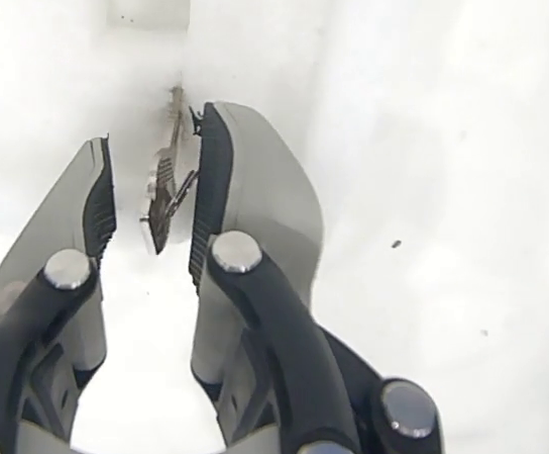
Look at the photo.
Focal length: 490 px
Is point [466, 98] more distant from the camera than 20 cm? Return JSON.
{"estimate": false}
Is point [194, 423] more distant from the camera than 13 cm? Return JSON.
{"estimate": true}
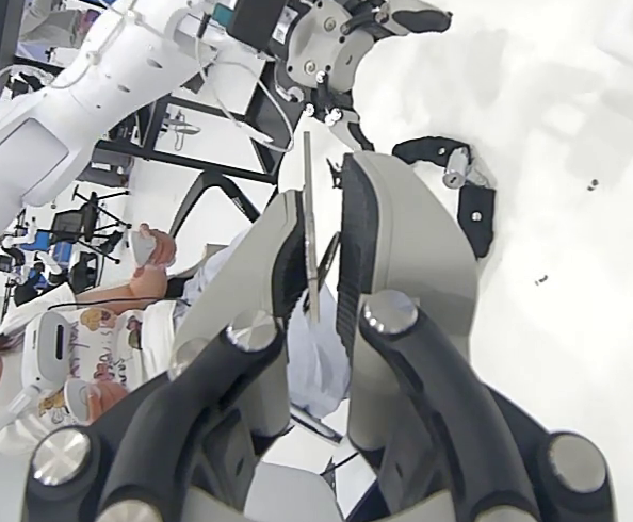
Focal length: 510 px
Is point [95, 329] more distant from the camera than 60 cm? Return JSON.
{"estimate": true}
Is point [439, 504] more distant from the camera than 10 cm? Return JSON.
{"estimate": false}
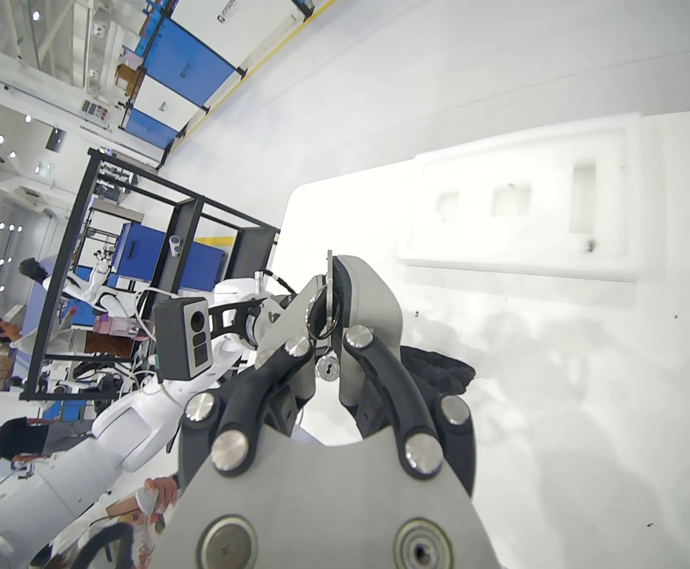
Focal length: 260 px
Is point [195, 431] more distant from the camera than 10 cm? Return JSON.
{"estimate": false}
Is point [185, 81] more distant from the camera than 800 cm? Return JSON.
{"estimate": false}
